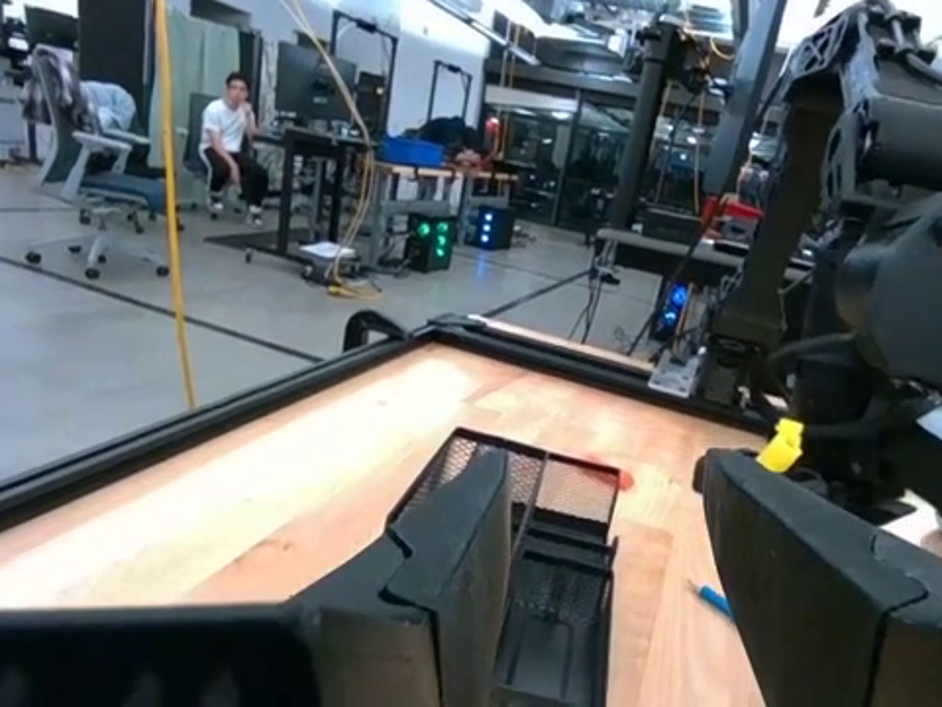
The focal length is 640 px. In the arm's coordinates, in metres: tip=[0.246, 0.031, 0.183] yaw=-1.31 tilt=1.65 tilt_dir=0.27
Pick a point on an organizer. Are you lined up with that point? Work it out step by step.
Organizer: at (558, 615)
Where the gripper would land if lowered straight down: below the image
Gap right in the image: about 0.035 m
Gap up in the image: about 0.209 m
Image right, in the arm's axes = (cos(yaw), sin(yaw)) = (cos(-1.31), sin(-1.31)) = (0.258, -0.966)
Image up, in the arm's axes = (-sin(yaw), cos(yaw)) = (0.966, 0.258)
Move = gap right * image right + gap up * image up = 0.035 * (0.258, -0.966) + 0.209 * (0.966, 0.258) = (0.211, 0.020) m
New position = tip + move = (0.246, 0.031) + (0.211, 0.020) = (0.457, 0.051) m
Distance to move = sqrt(0.211^2 + 0.020^2) = 0.212 m
Lined up (within 0.02 m)? 0.212 >= 0.02, so no
